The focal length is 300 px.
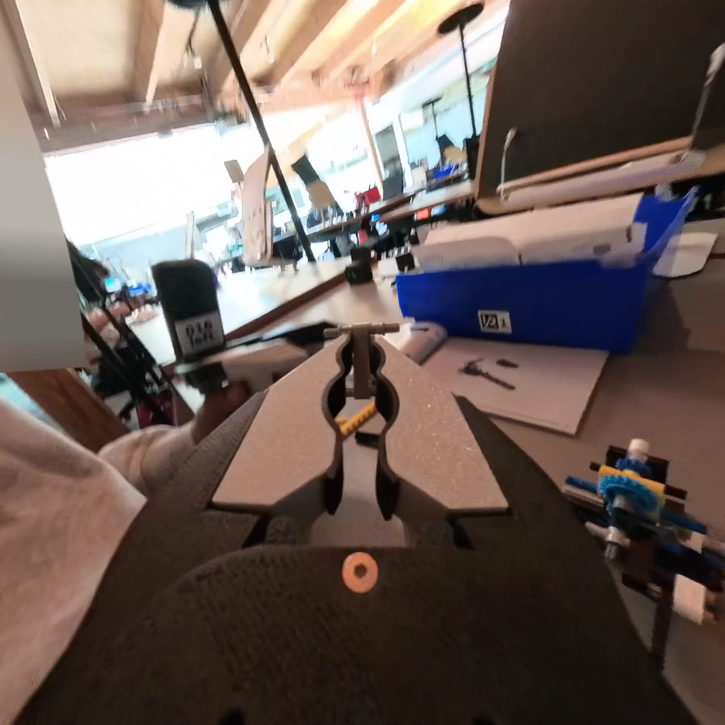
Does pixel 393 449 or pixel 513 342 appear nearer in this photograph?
pixel 393 449

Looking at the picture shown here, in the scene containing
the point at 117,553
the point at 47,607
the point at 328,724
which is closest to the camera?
the point at 328,724

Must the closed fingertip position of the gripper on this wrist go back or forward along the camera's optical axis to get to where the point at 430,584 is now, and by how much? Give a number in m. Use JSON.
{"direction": "back", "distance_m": 0.104}

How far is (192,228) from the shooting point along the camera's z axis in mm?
2245

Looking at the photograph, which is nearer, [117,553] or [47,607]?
[117,553]

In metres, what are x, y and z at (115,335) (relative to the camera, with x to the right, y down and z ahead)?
(-1.371, -0.148, 1.690)

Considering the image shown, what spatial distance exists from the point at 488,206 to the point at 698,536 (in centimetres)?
49.1

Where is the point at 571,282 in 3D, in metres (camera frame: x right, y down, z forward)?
(0.200, -0.076, 0.290)

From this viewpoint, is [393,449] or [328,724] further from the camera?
[393,449]

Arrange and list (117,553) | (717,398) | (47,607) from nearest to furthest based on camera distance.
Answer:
(117,553) → (47,607) → (717,398)

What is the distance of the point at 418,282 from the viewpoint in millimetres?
424

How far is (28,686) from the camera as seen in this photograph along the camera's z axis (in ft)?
0.441

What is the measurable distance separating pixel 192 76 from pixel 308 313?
20.155ft

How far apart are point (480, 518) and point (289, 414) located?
0.177 feet

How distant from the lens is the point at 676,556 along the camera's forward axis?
0.140 m

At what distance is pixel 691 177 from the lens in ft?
1.051

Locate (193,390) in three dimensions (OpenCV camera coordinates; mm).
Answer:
(-333, 55, 599)

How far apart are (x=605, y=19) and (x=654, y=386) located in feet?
1.441

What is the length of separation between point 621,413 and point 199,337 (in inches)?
14.36

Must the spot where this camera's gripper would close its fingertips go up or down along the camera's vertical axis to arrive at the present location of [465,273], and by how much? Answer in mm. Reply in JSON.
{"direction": "up", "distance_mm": 92}

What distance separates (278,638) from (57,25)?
556.1 centimetres

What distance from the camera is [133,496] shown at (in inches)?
8.60

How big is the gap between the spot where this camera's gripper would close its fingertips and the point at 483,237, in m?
0.235

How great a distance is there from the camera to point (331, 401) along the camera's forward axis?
3.84 inches

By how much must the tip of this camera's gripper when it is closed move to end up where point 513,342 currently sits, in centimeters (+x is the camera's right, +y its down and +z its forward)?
(18.8, -1.1, 22.6)

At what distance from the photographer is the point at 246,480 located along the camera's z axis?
68 millimetres

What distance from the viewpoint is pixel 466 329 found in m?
0.422
